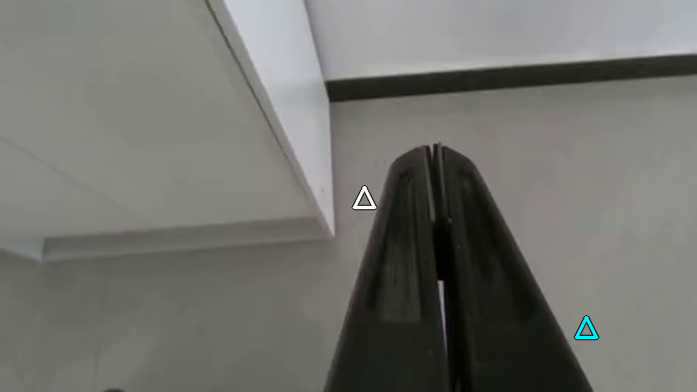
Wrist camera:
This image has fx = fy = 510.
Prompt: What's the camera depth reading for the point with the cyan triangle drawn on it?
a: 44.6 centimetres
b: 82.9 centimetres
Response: b: 82.9 centimetres

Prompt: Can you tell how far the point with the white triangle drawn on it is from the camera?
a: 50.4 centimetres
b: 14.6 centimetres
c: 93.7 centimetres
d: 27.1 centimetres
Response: c: 93.7 centimetres

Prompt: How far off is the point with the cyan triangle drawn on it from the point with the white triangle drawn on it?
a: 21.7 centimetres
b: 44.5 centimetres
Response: b: 44.5 centimetres

